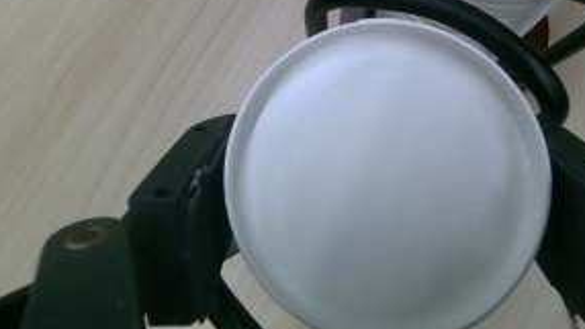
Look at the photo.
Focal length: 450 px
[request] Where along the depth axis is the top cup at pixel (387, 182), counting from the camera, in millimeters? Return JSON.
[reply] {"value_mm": 75}
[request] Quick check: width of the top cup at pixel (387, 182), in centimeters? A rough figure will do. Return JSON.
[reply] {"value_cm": 5}
